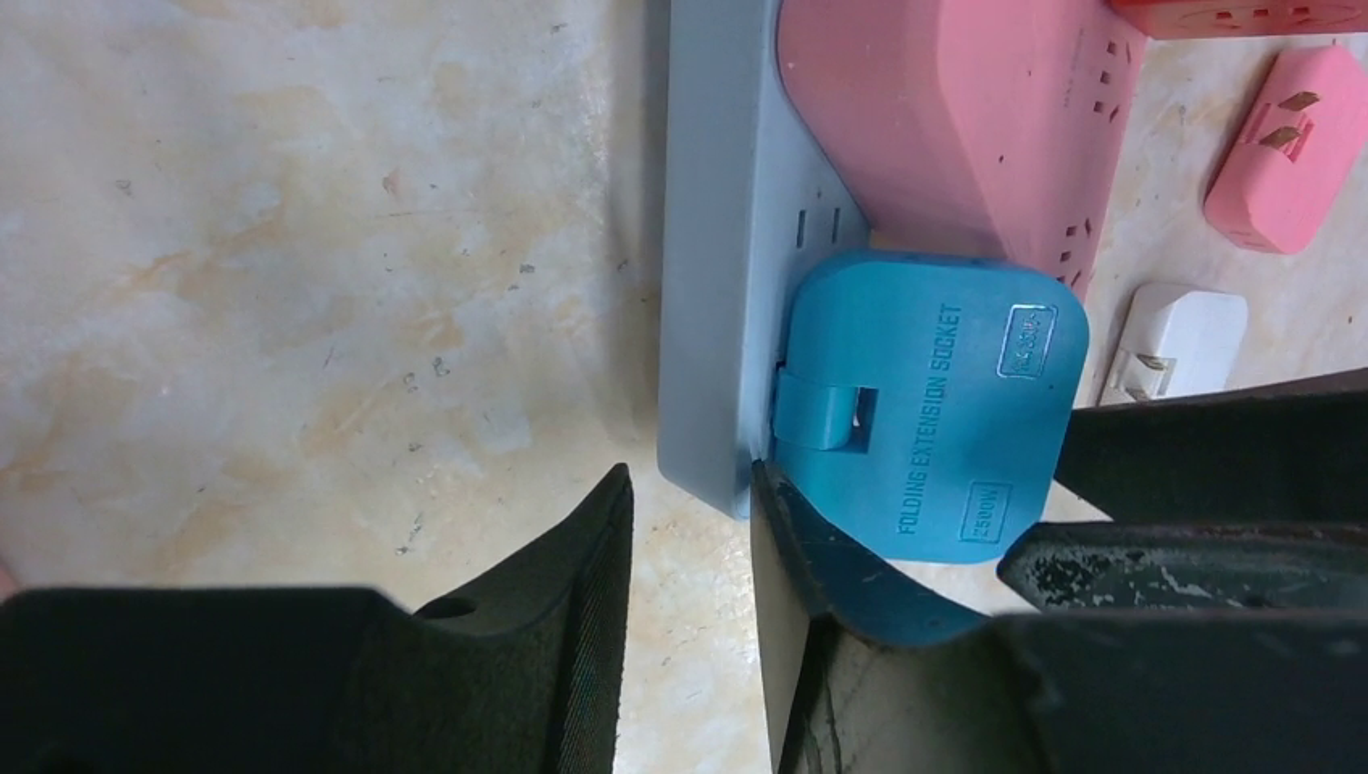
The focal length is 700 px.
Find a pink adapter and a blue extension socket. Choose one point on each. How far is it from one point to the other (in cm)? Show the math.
Pink adapter: at (962, 95), depth ~ 11.6 cm
Blue extension socket: at (938, 342), depth ~ 13.5 cm
Offset in the image plane ~ 4.0 cm
Depth offset = 13.5 - 11.6 = 1.9 cm
Distance = sqrt(offset in the image plane**2 + depth offset**2) = sqrt(4.0**2 + 1.9**2) = 4.4 cm
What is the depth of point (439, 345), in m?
0.150
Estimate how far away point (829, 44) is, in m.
0.116
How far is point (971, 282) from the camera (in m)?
0.132
